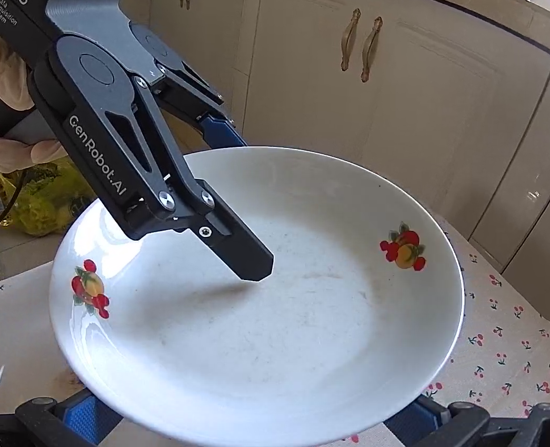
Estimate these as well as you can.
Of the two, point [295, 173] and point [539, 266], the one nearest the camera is point [295, 173].
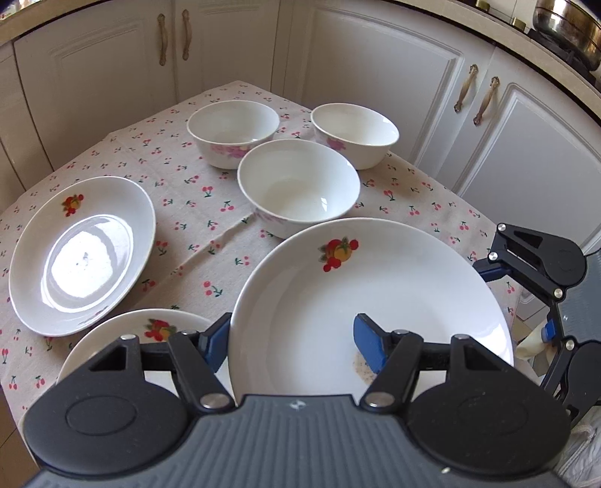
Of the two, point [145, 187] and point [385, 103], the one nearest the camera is point [145, 187].
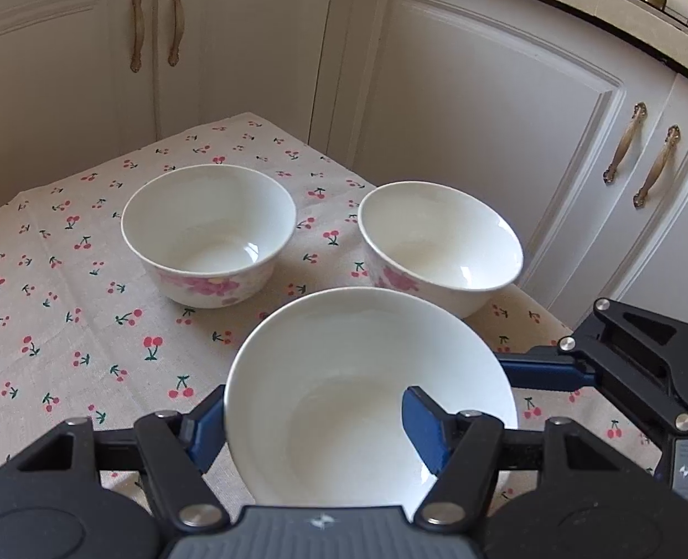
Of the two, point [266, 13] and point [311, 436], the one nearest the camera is point [311, 436].
